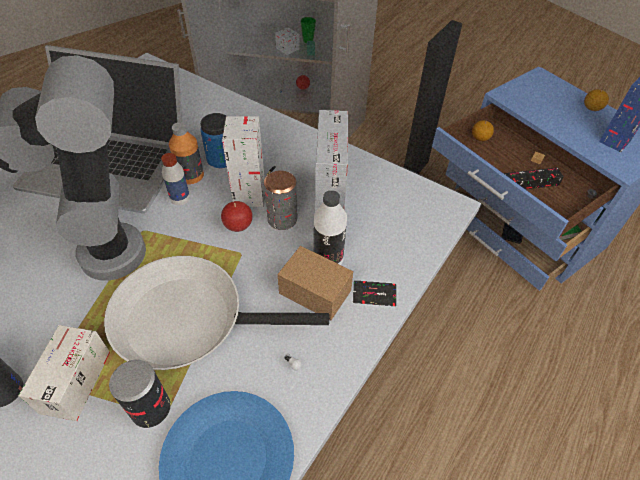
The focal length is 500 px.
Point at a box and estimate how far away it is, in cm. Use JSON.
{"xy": [315, 282], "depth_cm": 93.0}
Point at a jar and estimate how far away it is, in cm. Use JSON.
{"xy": [213, 139], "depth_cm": 114.1}
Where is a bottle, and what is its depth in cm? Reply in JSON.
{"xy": [174, 180], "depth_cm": 107.9}
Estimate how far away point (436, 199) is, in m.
1.164
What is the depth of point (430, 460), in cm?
143.0
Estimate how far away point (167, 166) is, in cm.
105.6
